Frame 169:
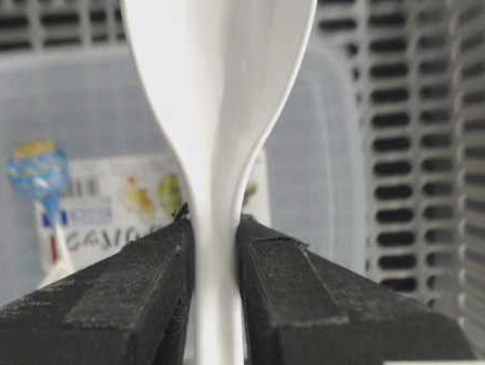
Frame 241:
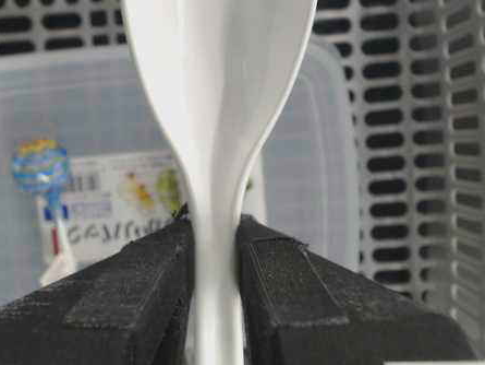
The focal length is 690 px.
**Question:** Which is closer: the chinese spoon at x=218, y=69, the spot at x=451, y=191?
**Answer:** chinese spoon at x=218, y=69

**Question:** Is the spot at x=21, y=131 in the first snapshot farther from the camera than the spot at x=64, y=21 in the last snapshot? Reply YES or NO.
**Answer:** NO

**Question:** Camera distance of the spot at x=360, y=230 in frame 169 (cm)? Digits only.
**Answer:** 34.8

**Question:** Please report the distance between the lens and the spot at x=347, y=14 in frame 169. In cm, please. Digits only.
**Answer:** 41.6

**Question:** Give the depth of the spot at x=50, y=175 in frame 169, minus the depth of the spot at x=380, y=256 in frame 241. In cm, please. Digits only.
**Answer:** -13.4

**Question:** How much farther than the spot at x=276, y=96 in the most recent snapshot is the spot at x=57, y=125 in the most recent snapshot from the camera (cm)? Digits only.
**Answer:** 18.0

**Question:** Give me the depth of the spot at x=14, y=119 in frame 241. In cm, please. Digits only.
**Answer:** 34.5

